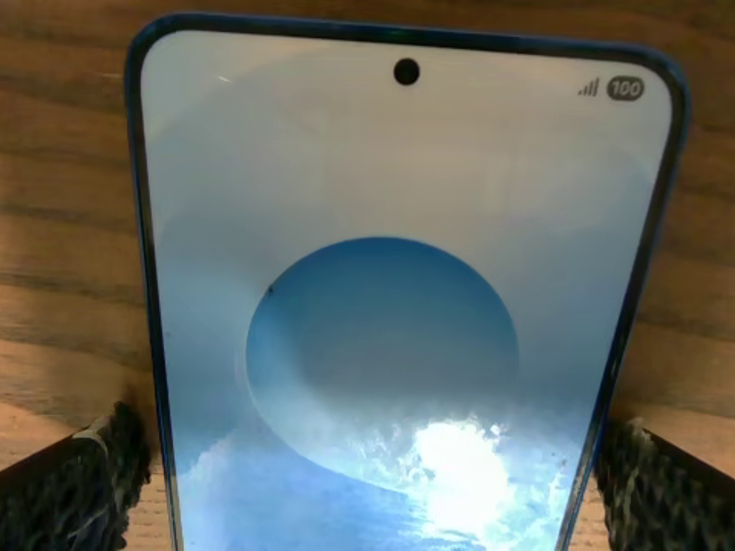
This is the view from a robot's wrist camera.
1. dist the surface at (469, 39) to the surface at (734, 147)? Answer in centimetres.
4.4 cm
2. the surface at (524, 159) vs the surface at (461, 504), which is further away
the surface at (461, 504)
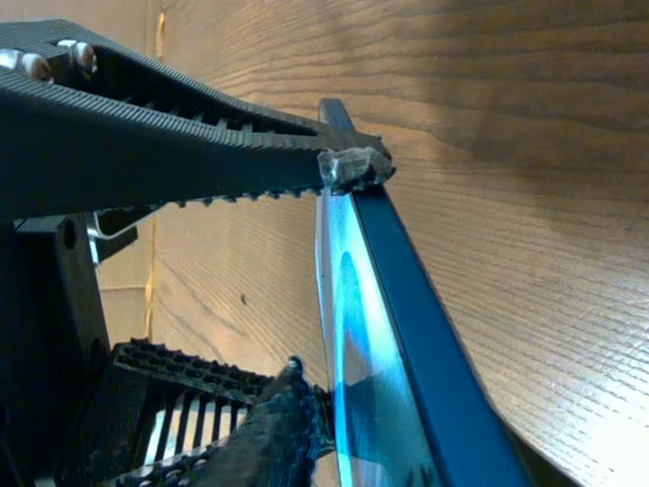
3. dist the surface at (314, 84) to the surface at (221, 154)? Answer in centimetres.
27.8 cm
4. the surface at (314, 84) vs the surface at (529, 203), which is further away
the surface at (314, 84)
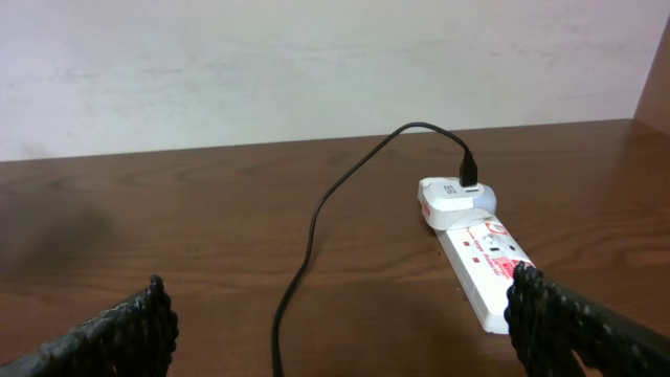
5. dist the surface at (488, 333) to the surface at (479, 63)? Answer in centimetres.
45.3 cm
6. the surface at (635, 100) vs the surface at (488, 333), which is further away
the surface at (635, 100)
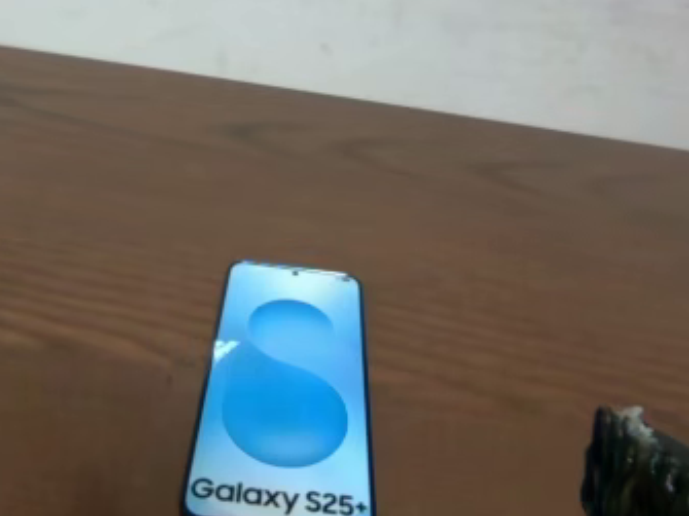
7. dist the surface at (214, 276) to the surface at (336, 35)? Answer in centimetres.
29.0 cm
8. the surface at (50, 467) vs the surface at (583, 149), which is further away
the surface at (583, 149)
